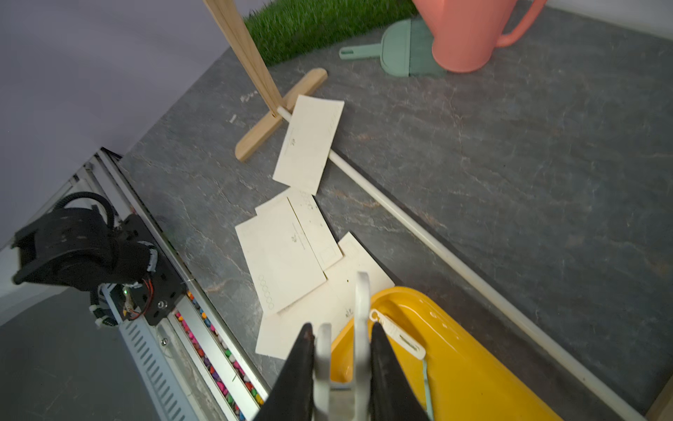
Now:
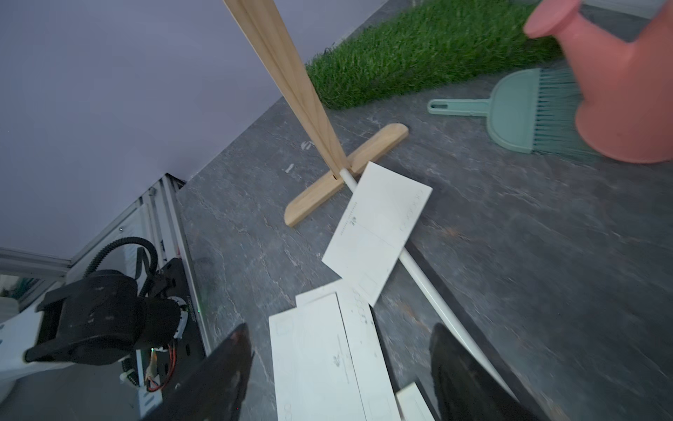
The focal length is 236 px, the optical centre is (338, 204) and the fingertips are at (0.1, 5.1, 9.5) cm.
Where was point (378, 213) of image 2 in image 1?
[310, 130]
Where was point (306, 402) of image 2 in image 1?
[275, 272]
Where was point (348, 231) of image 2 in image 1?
[289, 150]
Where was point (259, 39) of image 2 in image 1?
out of view
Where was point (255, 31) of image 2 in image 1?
out of view
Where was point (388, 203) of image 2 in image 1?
[316, 121]
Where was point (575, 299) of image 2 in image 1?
[437, 156]
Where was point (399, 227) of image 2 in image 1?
[326, 135]
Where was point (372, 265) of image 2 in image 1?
[311, 168]
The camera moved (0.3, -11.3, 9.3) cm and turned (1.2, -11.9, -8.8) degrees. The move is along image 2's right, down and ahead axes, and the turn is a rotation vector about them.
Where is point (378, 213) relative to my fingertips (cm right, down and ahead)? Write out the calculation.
Match in image 1: (310, 130)
Lens distortion: small, but non-square pixels can throw off triangulation
Depth by eye ≈ 29.4 cm
Right of the camera ≈ 5.1 cm
Down from the camera ≈ 1.0 cm
From the fingertips = (right, down, depth) − fingertips = (5.1, 1.0, 29.4) − (0.1, 5.1, 9.5) = (5.0, -4.1, 19.9) cm
Between the fingers? no
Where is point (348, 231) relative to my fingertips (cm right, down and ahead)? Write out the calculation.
Match in image 1: (289, 150)
Lens distortion: small, but non-square pixels can throw off triangulation
Depth by eye ≈ 31.2 cm
Right of the camera ≈ 1.4 cm
Down from the camera ≈ 3.2 cm
From the fingertips = (right, down, depth) − fingertips = (1.4, 3.2, 31.2) − (0.1, 5.1, 9.5) = (1.3, -1.9, 21.7) cm
Between the fingers? no
